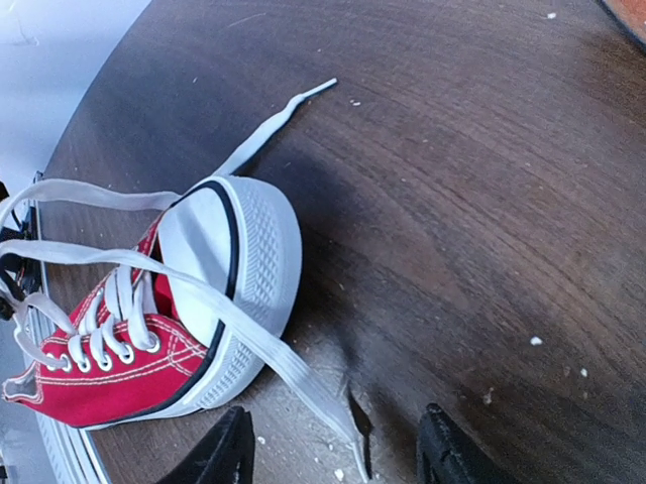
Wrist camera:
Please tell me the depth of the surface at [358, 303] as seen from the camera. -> about 13.3 cm
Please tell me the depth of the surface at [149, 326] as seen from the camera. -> about 12.2 cm
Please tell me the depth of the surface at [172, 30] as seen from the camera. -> about 31.3 cm
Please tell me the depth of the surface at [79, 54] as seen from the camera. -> about 41.5 cm
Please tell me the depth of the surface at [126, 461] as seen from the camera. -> about 17.8 cm
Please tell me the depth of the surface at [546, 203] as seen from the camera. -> about 10.7 cm
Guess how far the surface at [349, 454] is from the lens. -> about 11.7 cm
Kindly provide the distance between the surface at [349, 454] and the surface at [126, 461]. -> about 17.9 cm
